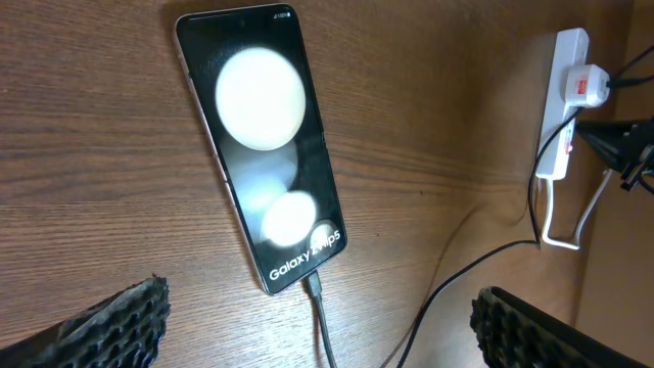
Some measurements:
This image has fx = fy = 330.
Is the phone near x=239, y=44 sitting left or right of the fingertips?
left

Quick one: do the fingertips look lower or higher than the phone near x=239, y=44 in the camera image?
lower

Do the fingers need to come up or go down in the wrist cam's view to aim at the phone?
up

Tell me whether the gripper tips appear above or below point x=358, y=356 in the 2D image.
above

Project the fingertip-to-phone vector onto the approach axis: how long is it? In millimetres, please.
118

